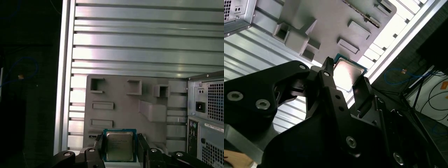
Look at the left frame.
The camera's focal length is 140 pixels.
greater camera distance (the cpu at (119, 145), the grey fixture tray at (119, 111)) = grey fixture tray
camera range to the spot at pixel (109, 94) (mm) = 369
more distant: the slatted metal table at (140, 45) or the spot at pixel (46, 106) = spot at pixel (46, 106)
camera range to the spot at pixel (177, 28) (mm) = 382
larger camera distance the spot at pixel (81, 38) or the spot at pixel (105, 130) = spot at pixel (81, 38)
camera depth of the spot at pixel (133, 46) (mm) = 381
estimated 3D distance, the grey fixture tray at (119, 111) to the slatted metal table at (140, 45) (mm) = 189
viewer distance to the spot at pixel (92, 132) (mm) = 358
